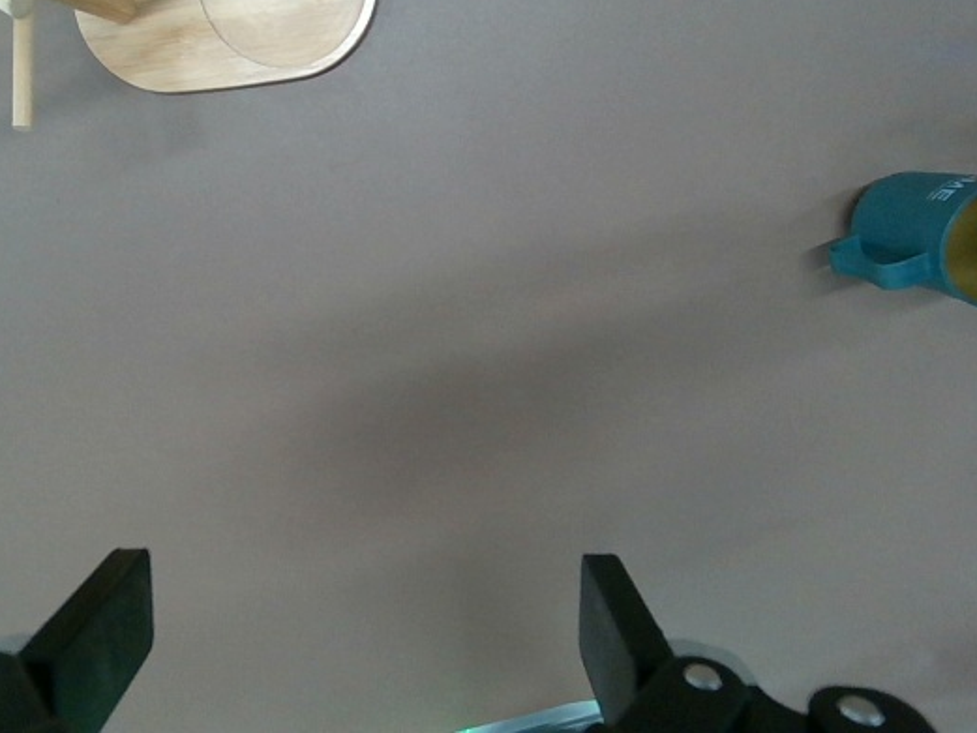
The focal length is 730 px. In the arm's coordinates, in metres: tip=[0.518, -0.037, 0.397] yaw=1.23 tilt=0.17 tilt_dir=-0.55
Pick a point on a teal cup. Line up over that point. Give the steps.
Teal cup: pixel (931, 231)
Spot straight below the gripper: (419, 240)
Error right in the image ≈ 0.321 m
Error up in the image ≈ 0.019 m
Image right, in the arm's axes = (cos(yaw), sin(yaw)) = (cos(1.23), sin(1.23)) = (0.334, 0.942)
Image up, in the arm's axes = (-sin(yaw), cos(yaw)) = (-0.942, 0.334)
Move = error right · image right + error up · image up = 0.321 · (0.334, 0.942) + 0.019 · (-0.942, 0.334) = (0.089, 0.309) m
New position = tip + move = (0.518, -0.037) + (0.089, 0.309) = (0.607, 0.272) m
Distance to move = √(0.089² + 0.309²) = 0.322 m
Already lined up (within 0.02 m)? 0.322 ≥ 0.02, so no
